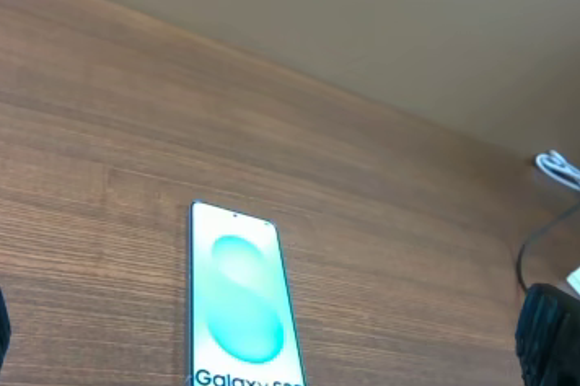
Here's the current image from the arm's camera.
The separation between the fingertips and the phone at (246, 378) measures 0.21 m.
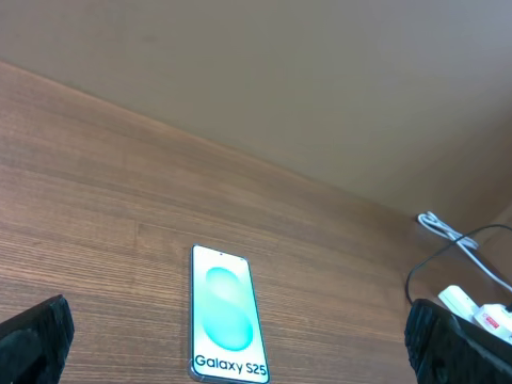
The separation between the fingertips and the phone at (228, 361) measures 0.21 m.
